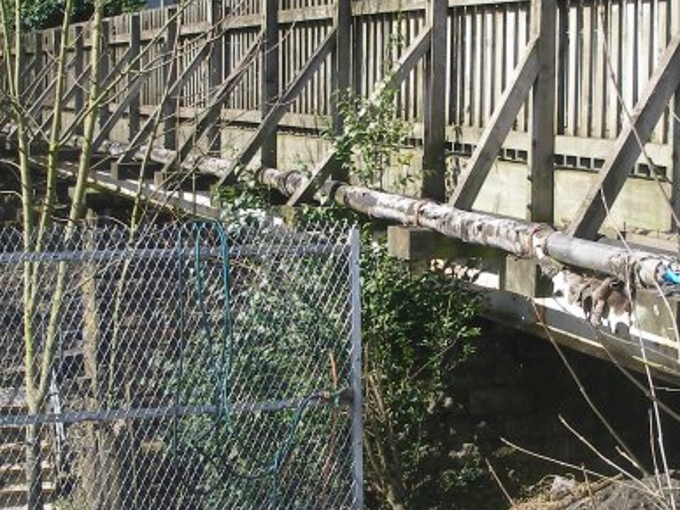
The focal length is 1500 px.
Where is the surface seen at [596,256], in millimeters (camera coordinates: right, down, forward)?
(1088, 7, 6308)

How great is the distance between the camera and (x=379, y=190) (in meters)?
9.23

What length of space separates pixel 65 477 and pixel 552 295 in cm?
346

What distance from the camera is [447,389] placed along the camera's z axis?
965 cm

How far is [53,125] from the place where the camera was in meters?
9.68

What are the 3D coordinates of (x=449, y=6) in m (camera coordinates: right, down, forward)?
(0.69, -1.56, 9.40)

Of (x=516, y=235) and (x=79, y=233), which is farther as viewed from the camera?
(x=79, y=233)

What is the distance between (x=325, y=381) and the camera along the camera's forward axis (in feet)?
29.0

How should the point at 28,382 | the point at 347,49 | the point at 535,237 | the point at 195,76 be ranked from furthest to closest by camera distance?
the point at 195,76 → the point at 347,49 → the point at 28,382 → the point at 535,237

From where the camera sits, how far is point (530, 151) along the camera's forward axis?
26.7ft

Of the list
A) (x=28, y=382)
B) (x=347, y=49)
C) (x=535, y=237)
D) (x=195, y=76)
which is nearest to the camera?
(x=535, y=237)

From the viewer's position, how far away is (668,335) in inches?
253

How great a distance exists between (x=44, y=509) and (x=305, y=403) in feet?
5.75

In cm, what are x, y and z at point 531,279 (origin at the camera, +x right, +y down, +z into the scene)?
(90, 12, 702)

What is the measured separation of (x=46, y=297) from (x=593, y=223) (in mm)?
4631

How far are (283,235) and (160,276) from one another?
83 cm

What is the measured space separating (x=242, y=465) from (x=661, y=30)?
3468mm

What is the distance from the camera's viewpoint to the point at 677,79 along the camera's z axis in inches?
268

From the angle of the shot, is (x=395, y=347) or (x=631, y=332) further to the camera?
(x=395, y=347)

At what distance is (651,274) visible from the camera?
5.75m

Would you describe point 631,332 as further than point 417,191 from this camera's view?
No

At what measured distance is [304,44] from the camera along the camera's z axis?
478 inches

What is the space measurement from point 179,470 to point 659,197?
324 centimetres
